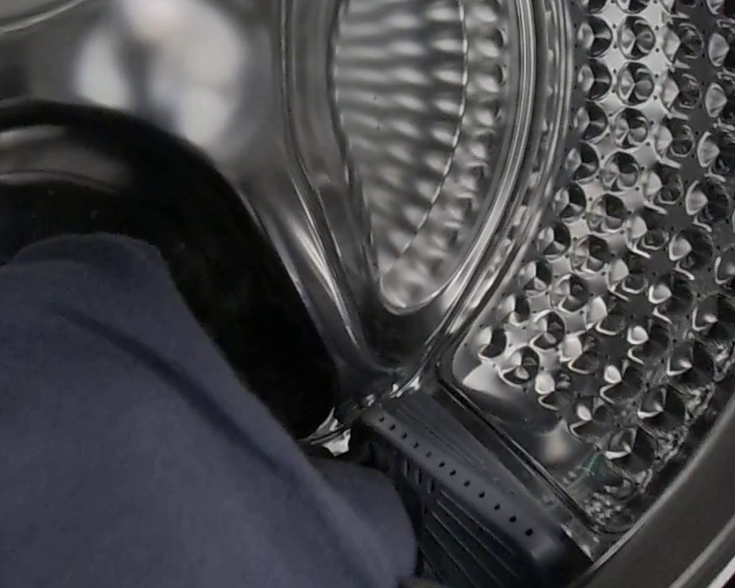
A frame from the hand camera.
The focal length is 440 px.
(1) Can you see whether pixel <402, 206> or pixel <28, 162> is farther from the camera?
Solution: pixel <402, 206>
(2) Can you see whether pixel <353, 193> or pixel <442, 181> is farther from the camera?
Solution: pixel <442, 181>
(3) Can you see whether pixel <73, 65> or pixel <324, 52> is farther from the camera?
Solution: pixel <324, 52>
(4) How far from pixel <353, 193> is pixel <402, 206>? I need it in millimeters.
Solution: 46
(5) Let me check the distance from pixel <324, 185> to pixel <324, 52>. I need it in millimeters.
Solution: 62
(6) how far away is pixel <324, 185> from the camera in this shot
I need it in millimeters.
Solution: 217
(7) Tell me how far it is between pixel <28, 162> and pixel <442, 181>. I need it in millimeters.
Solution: 230
